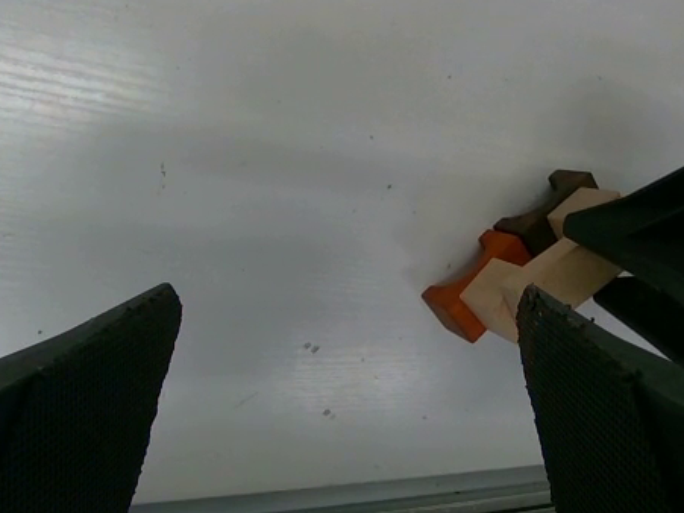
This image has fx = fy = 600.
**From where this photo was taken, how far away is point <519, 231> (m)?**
Approximately 0.337 m

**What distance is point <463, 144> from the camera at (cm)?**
Approximately 33.9 cm

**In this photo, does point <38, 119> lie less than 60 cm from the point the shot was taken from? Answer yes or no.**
Yes

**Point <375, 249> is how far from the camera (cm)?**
Approximately 33.1 cm

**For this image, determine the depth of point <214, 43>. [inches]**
Approximately 11.0 in

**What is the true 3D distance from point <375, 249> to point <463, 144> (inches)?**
Approximately 3.1 in

